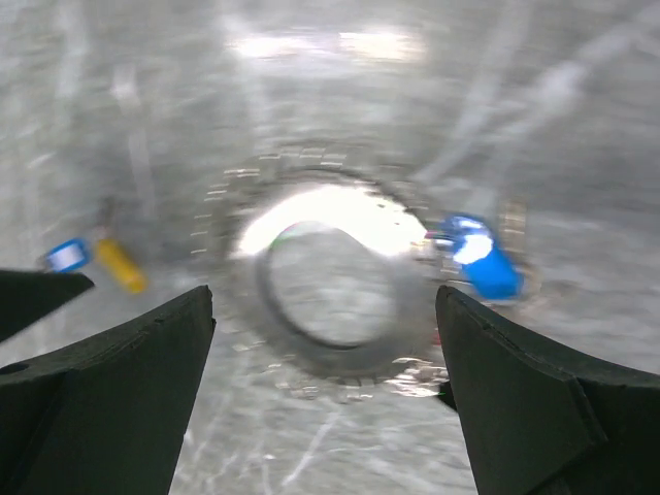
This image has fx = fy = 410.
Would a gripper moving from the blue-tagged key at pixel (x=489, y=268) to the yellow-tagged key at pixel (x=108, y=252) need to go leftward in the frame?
Yes
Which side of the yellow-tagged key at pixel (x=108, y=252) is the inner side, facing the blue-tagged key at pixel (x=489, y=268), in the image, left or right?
Right
